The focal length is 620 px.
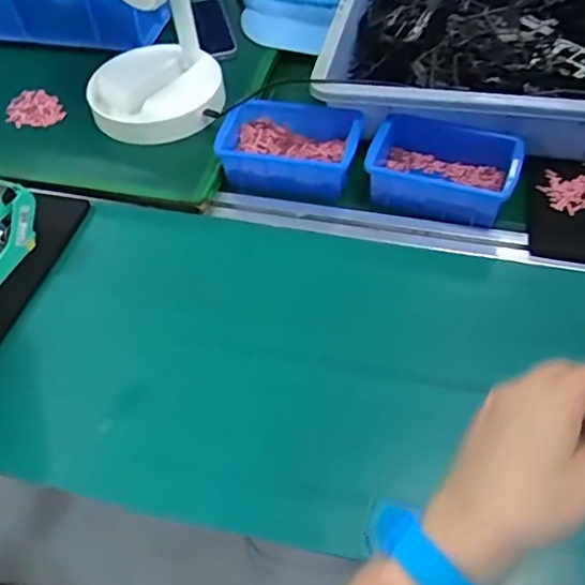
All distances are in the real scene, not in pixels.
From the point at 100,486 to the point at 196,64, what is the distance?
1.640 ft

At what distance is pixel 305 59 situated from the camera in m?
0.777

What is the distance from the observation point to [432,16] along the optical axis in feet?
2.207

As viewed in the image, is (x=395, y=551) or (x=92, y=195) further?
(x=92, y=195)

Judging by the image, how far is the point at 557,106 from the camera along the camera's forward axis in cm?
56.5

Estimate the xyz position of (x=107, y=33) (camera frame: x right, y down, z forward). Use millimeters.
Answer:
(-239, -335, 798)

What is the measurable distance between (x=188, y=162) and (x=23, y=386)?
0.294 meters

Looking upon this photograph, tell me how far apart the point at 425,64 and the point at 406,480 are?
0.424 metres

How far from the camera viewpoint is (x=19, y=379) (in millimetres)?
545

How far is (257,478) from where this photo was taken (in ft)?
1.543

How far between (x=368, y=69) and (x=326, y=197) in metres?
0.149

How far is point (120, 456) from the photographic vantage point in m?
0.479

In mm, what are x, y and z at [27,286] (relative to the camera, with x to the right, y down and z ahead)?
(-265, -6, 617)

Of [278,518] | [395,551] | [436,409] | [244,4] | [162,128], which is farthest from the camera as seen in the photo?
[244,4]

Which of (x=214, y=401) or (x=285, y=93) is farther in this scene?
(x=285, y=93)

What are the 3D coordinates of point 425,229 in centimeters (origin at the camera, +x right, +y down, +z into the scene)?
(13.0, -6.1, 60.3)

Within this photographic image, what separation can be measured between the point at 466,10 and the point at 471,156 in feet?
0.538

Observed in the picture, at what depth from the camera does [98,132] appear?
0.716 metres

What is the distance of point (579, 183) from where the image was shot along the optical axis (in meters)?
0.597

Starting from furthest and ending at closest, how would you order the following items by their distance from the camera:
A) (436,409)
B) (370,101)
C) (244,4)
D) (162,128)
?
(244,4), (162,128), (370,101), (436,409)

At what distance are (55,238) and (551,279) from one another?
0.492 m

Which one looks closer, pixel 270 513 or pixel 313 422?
pixel 270 513

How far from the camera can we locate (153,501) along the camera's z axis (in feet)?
1.497
